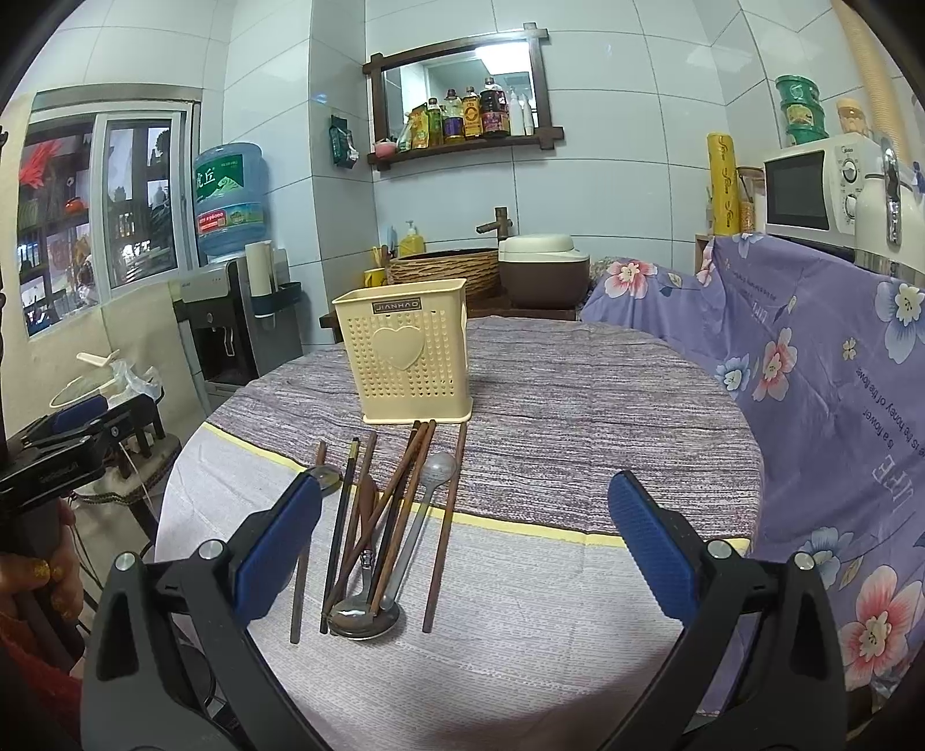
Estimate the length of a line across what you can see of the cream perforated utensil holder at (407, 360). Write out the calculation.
Physical size ≈ 13.3 cm
Edge pixels: (349, 356), (466, 350)
Size in the image = √((466 - 349)² + (356 - 350)²) = 117 px
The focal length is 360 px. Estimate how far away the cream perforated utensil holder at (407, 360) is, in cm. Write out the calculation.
Distance = focal length × physical size / size in the image = 360 × 13.3 / 117 = 40.9 cm
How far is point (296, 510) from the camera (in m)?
0.088
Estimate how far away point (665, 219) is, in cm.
107.6
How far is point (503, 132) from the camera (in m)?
1.025
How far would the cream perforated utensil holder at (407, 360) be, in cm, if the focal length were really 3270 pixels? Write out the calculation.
Distance = focal length × physical size / size in the image = 3270 × 13.3 / 117 = 371.7 cm
